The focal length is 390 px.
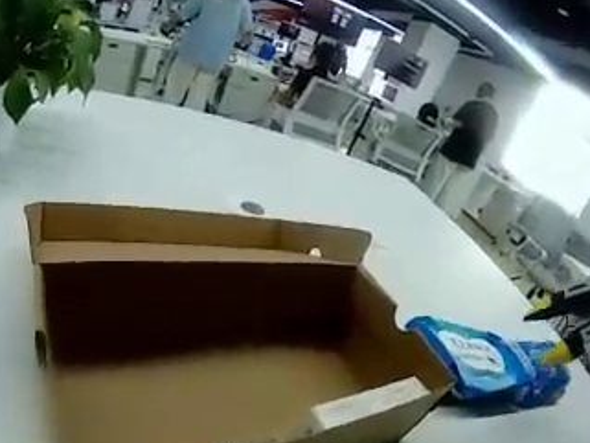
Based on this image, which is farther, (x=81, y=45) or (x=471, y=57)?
(x=471, y=57)

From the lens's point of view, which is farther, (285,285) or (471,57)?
(471,57)

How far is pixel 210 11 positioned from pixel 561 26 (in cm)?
367.7

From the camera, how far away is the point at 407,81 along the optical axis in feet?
11.425

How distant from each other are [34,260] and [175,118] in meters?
0.773

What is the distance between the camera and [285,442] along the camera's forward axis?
0.181 m

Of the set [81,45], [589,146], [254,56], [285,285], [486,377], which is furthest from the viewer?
[254,56]

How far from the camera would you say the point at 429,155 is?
3.213 metres

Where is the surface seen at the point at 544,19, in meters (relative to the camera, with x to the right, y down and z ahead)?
(2.750, -2.443, 3.283)

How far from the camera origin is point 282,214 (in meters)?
0.643

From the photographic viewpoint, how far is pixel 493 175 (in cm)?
389.1

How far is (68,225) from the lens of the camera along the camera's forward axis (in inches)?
13.74

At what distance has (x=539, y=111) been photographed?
14.113 feet

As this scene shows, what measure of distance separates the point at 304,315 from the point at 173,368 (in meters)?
0.139

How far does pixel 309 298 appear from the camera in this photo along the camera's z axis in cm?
36.3

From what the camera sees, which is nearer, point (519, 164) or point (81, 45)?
point (81, 45)

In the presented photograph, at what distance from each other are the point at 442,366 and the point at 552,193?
15.867 ft

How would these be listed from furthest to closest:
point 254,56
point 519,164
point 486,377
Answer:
point 254,56 → point 519,164 → point 486,377

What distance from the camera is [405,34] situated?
558.7cm

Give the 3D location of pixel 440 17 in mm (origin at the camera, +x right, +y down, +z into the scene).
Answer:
(2031, -3031, 4770)

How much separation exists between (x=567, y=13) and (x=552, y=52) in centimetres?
87.2

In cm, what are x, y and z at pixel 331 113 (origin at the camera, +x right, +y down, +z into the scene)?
(26.4, -80.1, 276.3)

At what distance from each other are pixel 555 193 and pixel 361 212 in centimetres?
441.5
